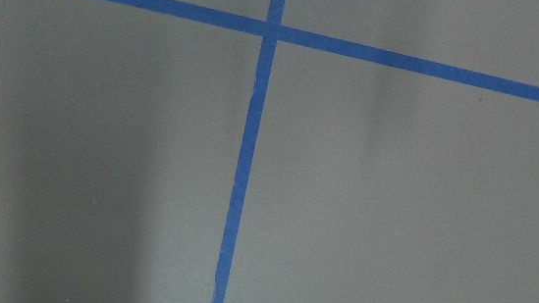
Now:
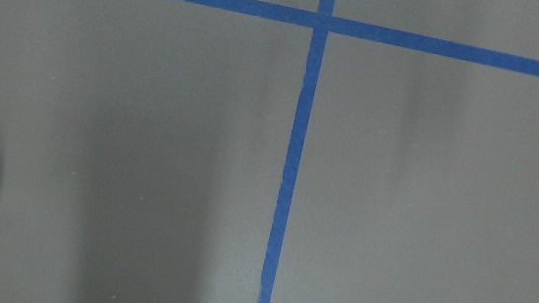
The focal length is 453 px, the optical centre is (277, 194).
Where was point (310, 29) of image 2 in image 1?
[260, 37]
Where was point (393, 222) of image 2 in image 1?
[340, 221]
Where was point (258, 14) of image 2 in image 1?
[209, 21]
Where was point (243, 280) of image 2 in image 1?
[198, 280]
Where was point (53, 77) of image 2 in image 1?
[0, 81]
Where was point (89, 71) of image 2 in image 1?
[38, 75]
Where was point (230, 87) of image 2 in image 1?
[182, 93]
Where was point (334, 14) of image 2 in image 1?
[282, 23]
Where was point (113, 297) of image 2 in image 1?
[67, 300]
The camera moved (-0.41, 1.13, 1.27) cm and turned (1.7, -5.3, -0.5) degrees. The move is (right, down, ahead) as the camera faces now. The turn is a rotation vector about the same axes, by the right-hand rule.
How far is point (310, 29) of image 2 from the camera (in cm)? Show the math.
Same point in image 1: (260, 37)
Lens distortion: small
Corrected for the turn = (260, 37) rotated by (-1.7, 5.3, 0.5) degrees = (303, 52)
Shift in y = 52 - 29 = 23 px
Pixels from centre = 52 - 194 = -142 px
Depth = (focal length * move down - pixels from centre * move ahead) / shift = (453 * 1.13 - (-142) * 1.27) / 23 = (511.89 - (-180.34)) / 23 = 692.23 / 23 = 30.1 cm
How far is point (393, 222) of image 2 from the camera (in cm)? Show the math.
Same point in image 1: (340, 221)
Lens distortion: small
Corrected for the turn = (340, 221) rotated by (-1.7, 5.3, 0.5) degrees = (383, 236)
Shift in y = 236 - 222 = 14 px
Pixels from centre = 236 - 194 = 42 px
Depth = (focal length * move down - pixels from centre * move ahead) / shift = (453 * 1.13 - 42 * 1.27) / 14 = (511.89 - 53.34) / 14 = 458.55 / 14 = 32.8 cm
